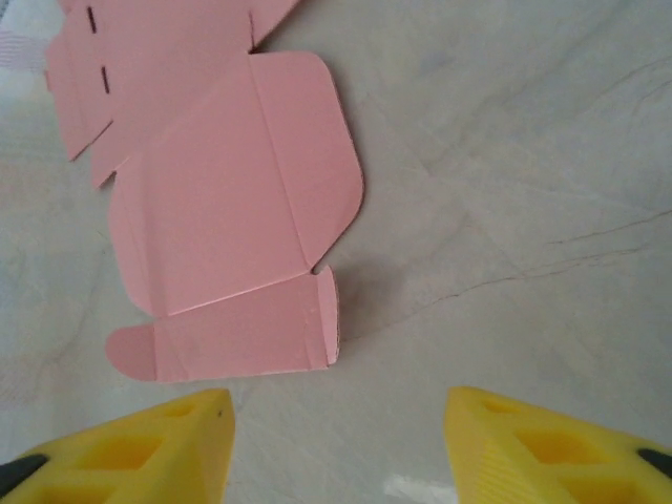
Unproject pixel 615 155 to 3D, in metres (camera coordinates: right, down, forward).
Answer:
(0.076, -0.026, 0.108)

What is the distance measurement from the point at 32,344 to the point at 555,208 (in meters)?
0.52

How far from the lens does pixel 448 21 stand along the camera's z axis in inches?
5.26

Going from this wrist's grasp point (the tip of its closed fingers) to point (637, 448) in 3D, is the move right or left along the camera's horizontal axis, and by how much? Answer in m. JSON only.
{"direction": "right", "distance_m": 0.046}

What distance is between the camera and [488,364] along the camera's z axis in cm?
13.4

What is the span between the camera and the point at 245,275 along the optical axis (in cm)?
20.8

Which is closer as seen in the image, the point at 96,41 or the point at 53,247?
the point at 96,41

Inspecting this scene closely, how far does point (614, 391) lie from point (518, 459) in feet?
0.24

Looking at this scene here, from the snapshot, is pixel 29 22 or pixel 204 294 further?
pixel 29 22

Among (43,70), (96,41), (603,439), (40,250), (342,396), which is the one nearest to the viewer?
(603,439)

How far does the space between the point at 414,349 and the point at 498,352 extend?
30 millimetres

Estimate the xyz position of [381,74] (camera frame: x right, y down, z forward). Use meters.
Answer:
(0.019, -0.066, 0.150)

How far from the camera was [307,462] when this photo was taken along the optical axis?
19.1 cm

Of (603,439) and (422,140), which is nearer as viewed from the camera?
(603,439)

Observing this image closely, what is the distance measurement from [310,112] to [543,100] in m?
0.09

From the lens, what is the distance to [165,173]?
24.7 centimetres

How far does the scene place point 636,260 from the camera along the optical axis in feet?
0.35

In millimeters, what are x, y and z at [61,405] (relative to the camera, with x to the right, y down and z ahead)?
(-263, 149, 399)

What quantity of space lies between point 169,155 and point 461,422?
222mm

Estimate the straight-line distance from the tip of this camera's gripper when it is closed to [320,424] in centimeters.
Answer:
10.0

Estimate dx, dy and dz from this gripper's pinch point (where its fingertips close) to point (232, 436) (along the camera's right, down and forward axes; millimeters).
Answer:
(-24, 7, 2)

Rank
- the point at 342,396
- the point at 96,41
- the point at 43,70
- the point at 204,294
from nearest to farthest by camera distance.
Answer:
1. the point at 342,396
2. the point at 204,294
3. the point at 96,41
4. the point at 43,70

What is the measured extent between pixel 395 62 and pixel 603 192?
3.18 inches

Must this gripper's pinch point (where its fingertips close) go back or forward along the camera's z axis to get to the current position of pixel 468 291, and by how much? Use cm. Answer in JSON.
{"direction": "forward", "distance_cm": 4.4}

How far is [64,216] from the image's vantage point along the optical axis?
1.162ft

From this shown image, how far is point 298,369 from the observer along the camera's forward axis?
0.621 ft

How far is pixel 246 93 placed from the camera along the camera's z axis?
19.7 centimetres
